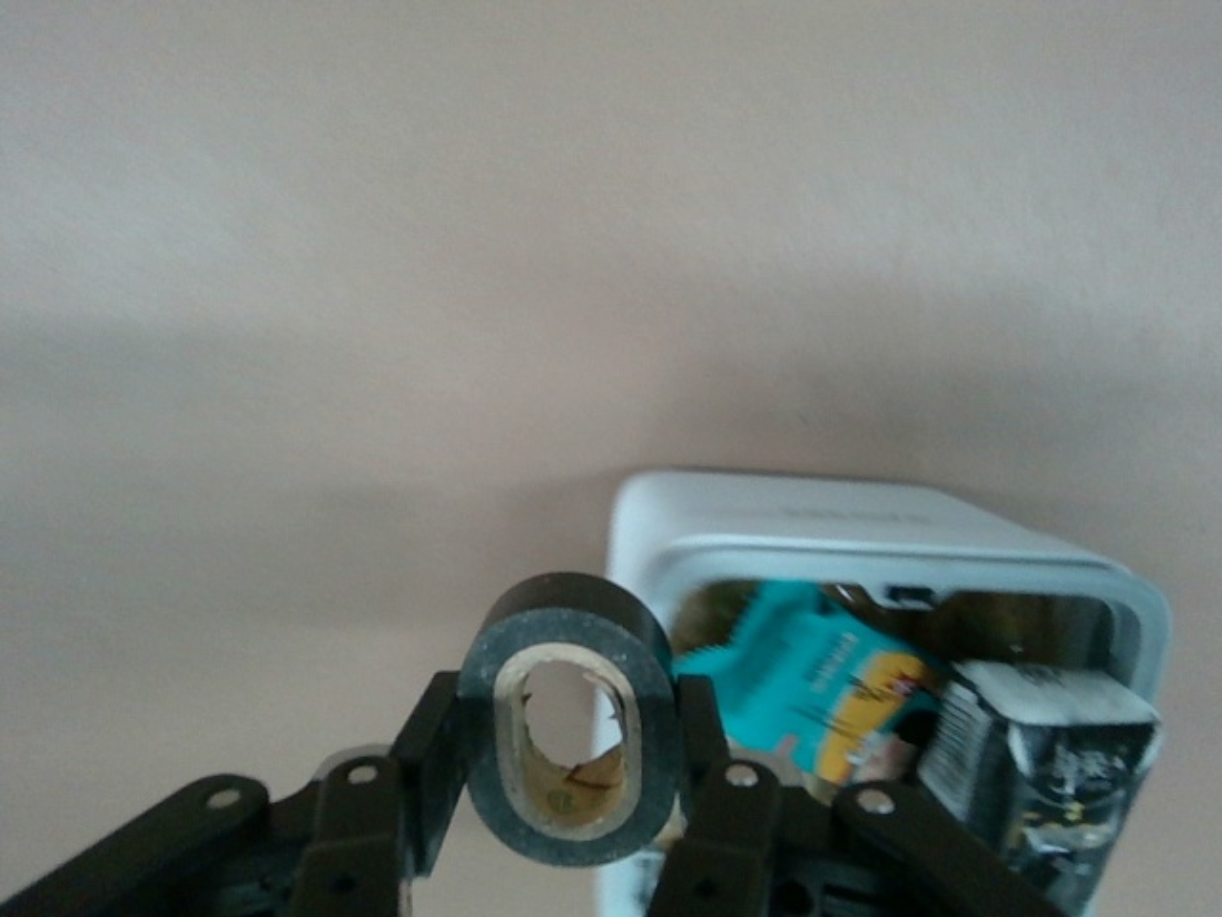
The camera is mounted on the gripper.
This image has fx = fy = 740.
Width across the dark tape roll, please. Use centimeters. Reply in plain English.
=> A grasp on the dark tape roll requires a jaw opening of about 4.2 cm.
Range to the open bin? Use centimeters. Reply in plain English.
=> The open bin is at a depth of 20.5 cm.
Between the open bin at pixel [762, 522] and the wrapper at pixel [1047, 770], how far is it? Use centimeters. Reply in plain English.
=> Measured point to point, the wrapper and the open bin are 9.3 cm apart.
